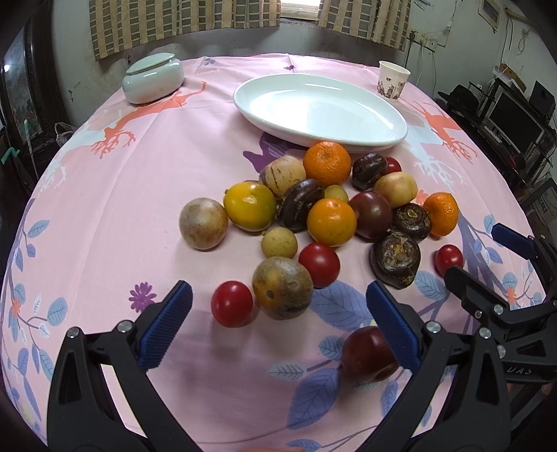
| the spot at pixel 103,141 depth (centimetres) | 24.3 |
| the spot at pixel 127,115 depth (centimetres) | 29.4 |
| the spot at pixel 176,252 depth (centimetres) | 16.1 |
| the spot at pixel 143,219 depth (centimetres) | 17.5 |
